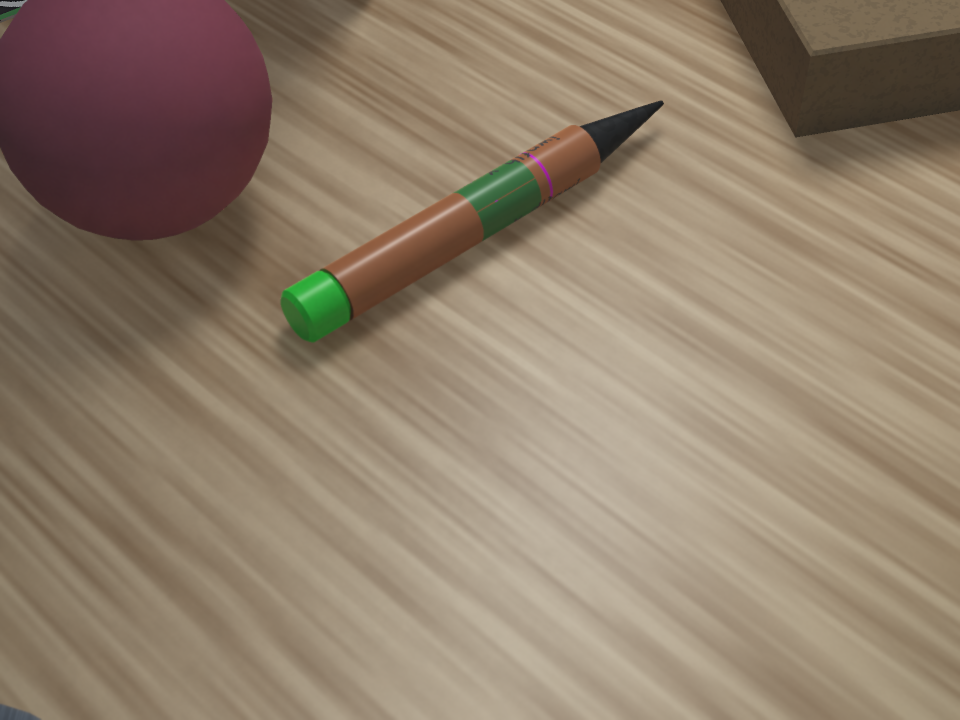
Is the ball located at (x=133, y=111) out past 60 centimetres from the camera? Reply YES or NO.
NO
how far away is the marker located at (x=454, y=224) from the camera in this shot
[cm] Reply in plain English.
Its depth is about 28.7 centimetres.
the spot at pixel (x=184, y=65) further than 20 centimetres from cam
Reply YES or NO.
YES
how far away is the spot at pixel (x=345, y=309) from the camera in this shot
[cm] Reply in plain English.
27.7 centimetres, roughly.
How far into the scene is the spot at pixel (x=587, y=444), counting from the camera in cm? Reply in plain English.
The spot at pixel (x=587, y=444) sits about 26.3 centimetres away.
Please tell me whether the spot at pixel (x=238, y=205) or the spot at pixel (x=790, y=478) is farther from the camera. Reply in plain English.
The spot at pixel (x=238, y=205) is the farther one.
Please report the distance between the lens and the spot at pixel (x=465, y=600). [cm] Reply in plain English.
Estimated at 24.2 centimetres.
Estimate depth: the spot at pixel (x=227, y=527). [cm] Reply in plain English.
25.3 centimetres or so.
